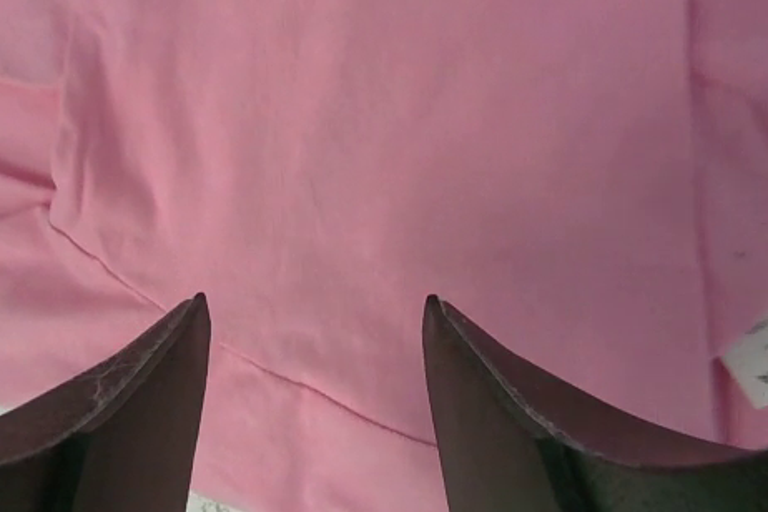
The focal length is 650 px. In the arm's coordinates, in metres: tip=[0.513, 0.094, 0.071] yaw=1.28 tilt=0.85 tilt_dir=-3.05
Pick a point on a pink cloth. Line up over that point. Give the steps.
Pink cloth: at (320, 77)
Spot straight below the gripper: (390, 274)
Gap right in the image ≈ -0.022 m
Gap up in the image ≈ 0.061 m
Image right, in the arm's axes = (cos(yaw), sin(yaw)) = (cos(1.28), sin(1.28)) = (0.287, 0.958)
Image up, in the arm's axes = (-sin(yaw), cos(yaw)) = (-0.958, 0.287)
Move = gap right × image right + gap up × image up = -0.022 × (0.287, 0.958) + 0.061 × (-0.958, 0.287) = (-0.065, -0.004) m
Target = tip + move = (0.513, 0.094) + (-0.065, -0.004) = (0.448, 0.090) m
Length of the move = √((-0.065)² + (-0.004)²) = 0.065 m
Lined up before moving (within 0.02 m)? 0.065 ≥ 0.02, so no
